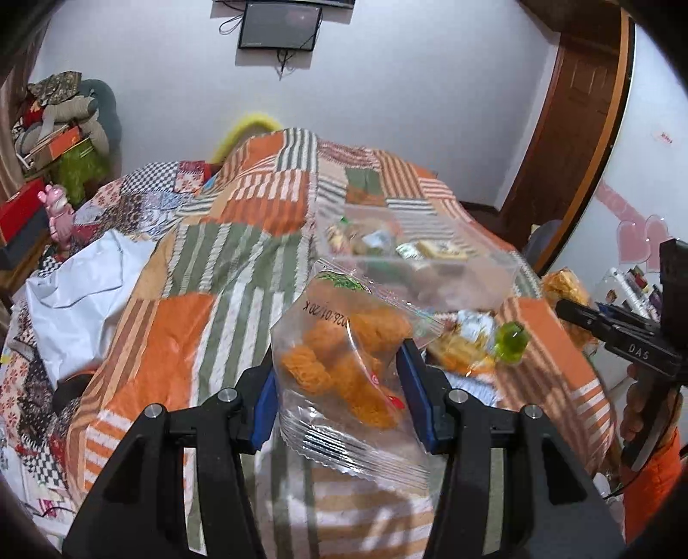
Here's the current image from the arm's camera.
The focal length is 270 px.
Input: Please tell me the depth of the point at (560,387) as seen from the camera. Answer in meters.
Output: About 0.229 meters from the camera.
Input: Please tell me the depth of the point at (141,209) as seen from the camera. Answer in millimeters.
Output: 674 millimeters or so.
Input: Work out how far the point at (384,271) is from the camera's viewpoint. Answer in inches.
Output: 10.0 inches or so.
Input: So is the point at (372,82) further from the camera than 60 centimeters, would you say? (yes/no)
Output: Yes.
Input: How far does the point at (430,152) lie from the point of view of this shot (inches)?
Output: 65.8 inches, roughly.
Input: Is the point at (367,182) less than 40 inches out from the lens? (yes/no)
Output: Yes.
